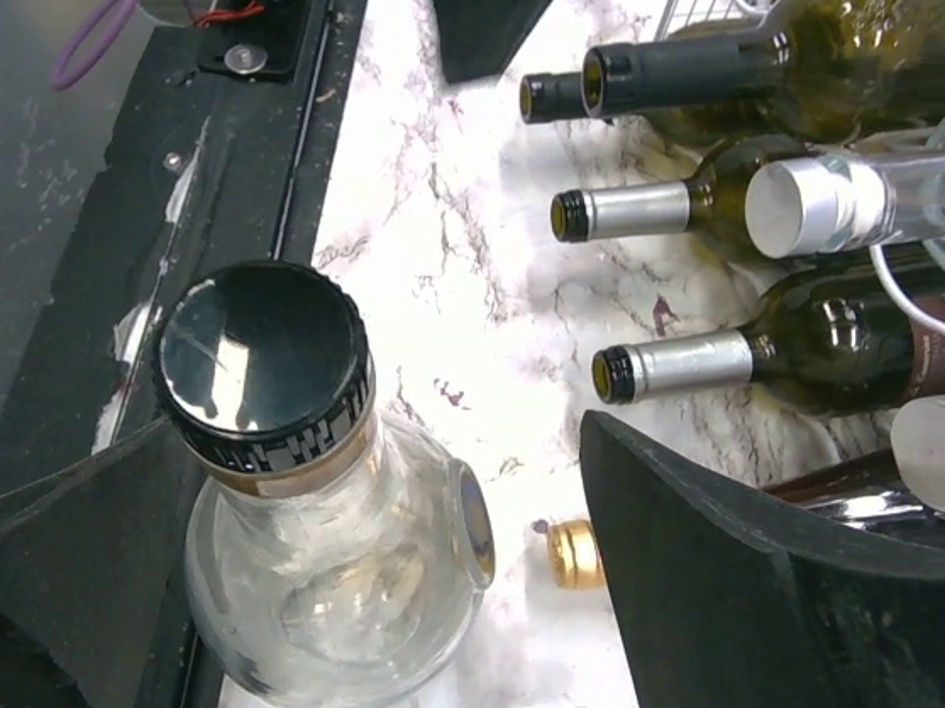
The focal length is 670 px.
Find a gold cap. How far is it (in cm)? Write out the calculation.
Location: (569, 539)
Opposite edges: (565, 523), (582, 588)
Span in pixels = √((582 - 565)² + (588 - 523)²) = 67 px
Actual span ≈ 2.8 cm
Depth = focal length · actual span / span in pixels = 670 · 2.8 / 67 = 28.0 cm
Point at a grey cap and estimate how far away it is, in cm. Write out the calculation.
Location: (793, 197)
Opposite edges: (785, 162), (800, 254)
Span in pixels = √((800 - 785)² + (254 - 162)²) = 93 px
Actual span ≈ 3.1 cm
Depth = focal length · actual span / span in pixels = 670 · 3.1 / 93 = 22.3 cm
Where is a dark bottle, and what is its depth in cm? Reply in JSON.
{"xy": [830, 348], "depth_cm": 30.4}
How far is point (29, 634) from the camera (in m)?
0.085
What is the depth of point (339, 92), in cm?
47.3
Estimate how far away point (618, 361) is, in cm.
31.0
